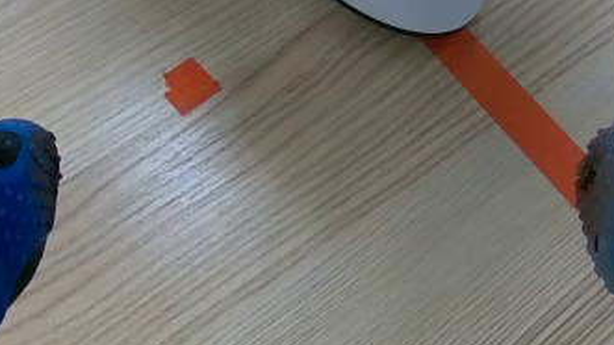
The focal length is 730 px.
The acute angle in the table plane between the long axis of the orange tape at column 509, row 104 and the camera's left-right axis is 52°.
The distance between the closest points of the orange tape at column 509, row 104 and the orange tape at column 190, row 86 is 8.8 centimeters.
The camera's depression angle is 69°.
